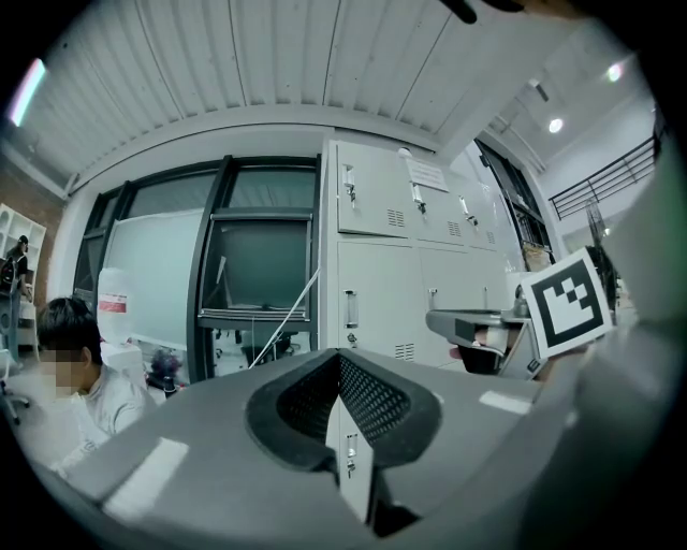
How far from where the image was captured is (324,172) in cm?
104.0

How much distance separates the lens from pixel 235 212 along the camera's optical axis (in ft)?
3.676

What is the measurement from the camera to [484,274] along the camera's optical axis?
0.581 meters

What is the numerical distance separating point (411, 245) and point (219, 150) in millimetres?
1902

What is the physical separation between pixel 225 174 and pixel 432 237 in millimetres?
1760

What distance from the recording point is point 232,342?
1.116 metres

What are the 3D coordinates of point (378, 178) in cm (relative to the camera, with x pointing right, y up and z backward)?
(13.8, 36.1, -55.7)

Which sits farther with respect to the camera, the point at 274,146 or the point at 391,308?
the point at 274,146

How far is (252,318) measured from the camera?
101.7 cm

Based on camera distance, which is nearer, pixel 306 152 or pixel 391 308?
pixel 391 308

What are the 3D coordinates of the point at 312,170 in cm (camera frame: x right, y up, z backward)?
(-29.9, 106.1, -148.0)

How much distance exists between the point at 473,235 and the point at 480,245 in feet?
0.184

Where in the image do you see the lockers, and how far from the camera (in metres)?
(376, 280), 0.480 metres

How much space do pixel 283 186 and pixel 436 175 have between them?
132.0 cm

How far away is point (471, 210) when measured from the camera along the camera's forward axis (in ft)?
2.140

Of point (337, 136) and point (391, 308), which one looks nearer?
point (391, 308)

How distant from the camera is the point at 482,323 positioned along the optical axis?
4.96 inches

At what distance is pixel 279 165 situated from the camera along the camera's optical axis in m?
1.409
